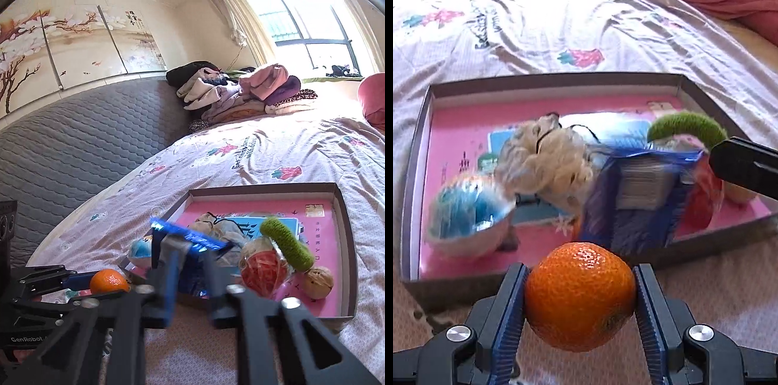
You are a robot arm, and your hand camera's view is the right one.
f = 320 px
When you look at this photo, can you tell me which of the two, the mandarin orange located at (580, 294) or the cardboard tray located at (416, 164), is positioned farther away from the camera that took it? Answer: cardboard tray
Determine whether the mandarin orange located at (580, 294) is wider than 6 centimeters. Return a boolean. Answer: False
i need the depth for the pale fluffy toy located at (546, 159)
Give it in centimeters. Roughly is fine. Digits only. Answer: 21
